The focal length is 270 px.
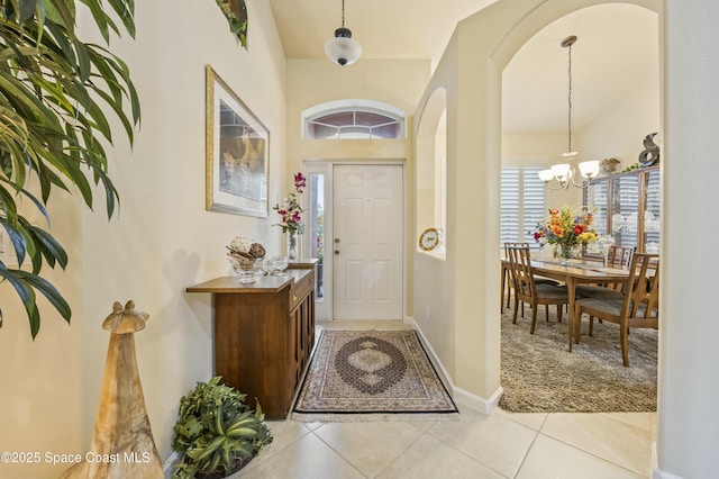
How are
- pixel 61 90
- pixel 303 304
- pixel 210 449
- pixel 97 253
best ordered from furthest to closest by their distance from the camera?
1. pixel 303 304
2. pixel 210 449
3. pixel 97 253
4. pixel 61 90

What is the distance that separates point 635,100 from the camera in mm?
3932

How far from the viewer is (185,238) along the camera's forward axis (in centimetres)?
151

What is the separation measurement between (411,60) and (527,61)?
159cm

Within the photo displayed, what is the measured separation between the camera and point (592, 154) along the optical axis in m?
4.68

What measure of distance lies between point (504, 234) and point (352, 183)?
3111 mm

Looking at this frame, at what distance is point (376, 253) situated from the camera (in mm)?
3689

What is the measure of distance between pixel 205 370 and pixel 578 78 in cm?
554

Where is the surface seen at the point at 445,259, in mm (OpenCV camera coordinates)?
(700, 160, 2234)

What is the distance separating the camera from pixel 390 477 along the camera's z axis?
133 centimetres

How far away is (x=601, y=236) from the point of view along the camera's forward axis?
4.05m

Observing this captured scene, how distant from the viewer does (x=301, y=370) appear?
7.19 ft

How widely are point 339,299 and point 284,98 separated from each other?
2.69m

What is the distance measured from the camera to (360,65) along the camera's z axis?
3.53 metres

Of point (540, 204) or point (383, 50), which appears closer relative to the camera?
point (383, 50)

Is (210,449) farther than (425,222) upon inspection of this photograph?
No

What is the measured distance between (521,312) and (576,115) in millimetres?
3452

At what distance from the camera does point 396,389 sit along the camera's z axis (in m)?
2.04

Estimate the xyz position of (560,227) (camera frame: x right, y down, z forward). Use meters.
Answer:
(2.30, -0.14, 3.15)

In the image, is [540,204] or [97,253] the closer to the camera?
[97,253]

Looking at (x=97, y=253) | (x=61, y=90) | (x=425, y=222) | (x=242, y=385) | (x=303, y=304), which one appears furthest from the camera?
(x=425, y=222)

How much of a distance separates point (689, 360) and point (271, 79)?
3.68m

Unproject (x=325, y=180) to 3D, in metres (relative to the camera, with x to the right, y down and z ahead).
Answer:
(-0.46, -0.78, 3.65)
